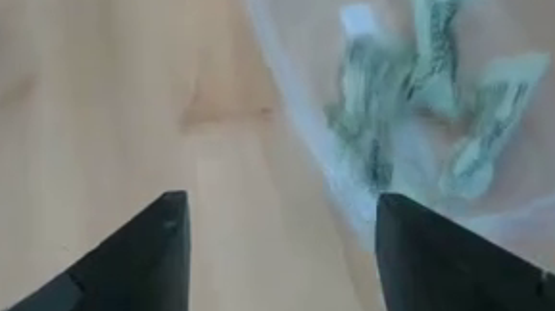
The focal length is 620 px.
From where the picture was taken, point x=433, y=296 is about 86 mm away.
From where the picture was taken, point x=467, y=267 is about 79 mm away.
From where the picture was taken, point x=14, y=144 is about 214 mm away.
